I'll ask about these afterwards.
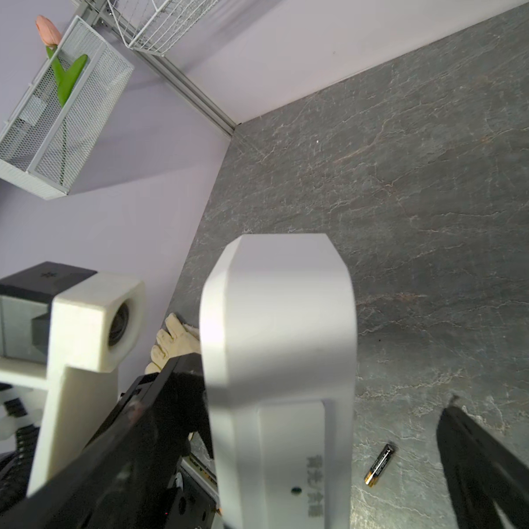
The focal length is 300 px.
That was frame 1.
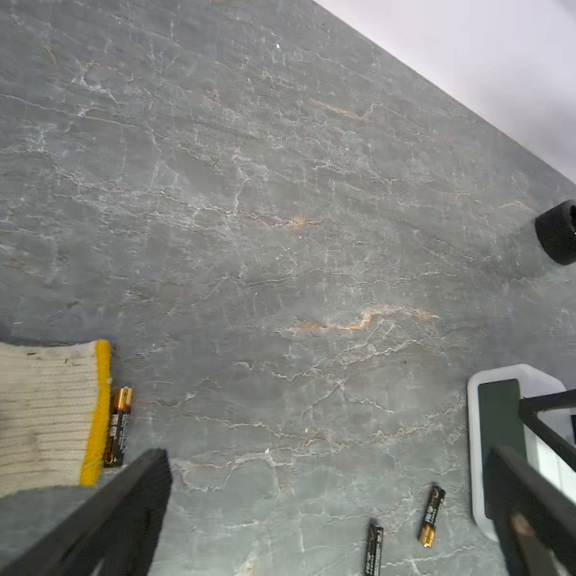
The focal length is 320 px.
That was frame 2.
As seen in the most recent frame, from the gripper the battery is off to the left.
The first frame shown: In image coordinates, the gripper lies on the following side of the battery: left.
